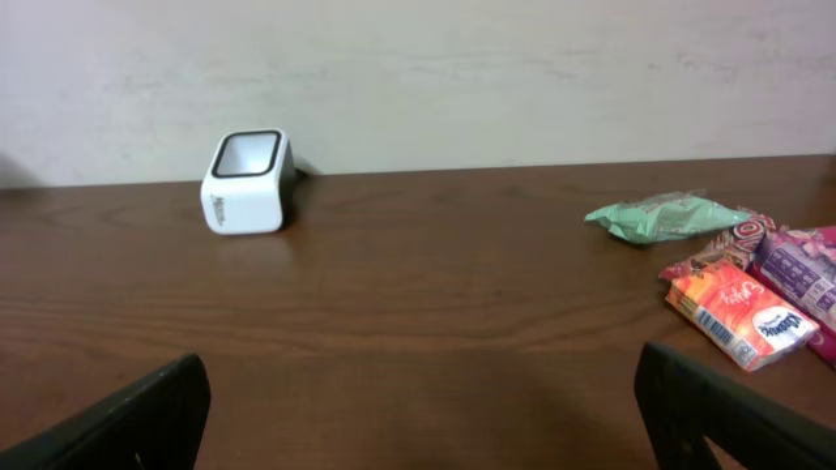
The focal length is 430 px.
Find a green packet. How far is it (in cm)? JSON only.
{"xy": [672, 216], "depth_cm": 40.2}
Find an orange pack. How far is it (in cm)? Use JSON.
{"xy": [753, 324], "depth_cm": 28.9}
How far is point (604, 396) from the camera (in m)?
0.279
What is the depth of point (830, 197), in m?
0.485
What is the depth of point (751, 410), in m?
0.065
